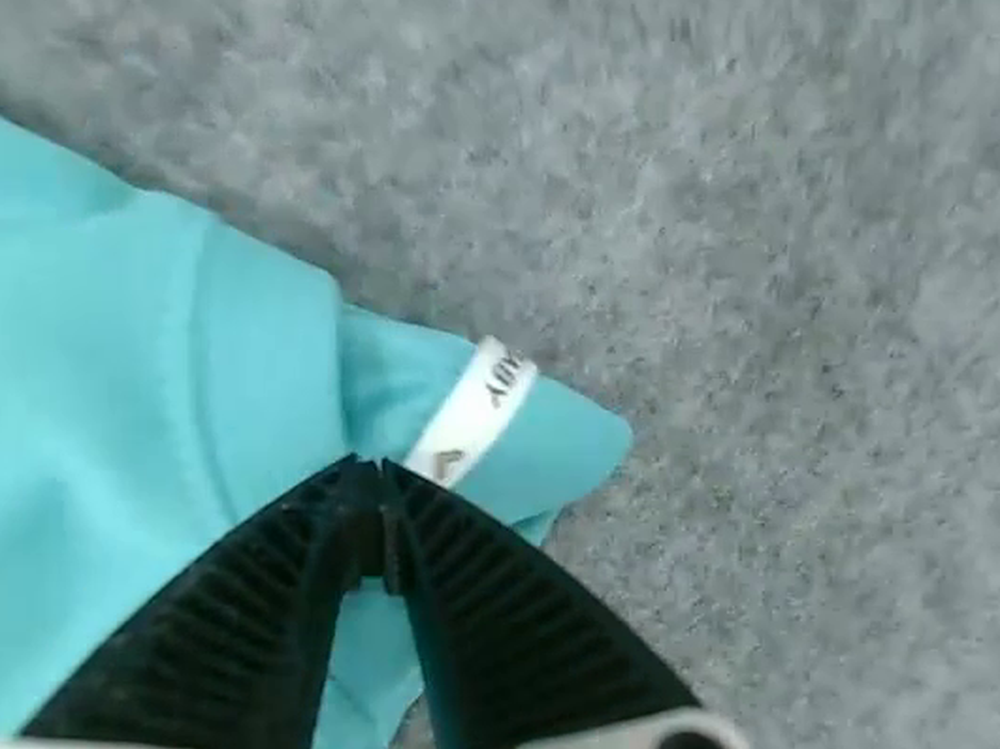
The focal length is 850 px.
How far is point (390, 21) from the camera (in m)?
0.135
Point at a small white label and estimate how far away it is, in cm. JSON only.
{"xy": [477, 409], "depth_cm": 13.3}
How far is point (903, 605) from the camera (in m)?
0.196
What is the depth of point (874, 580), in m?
0.192
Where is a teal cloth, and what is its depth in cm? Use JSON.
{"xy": [53, 418], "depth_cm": 12.8}
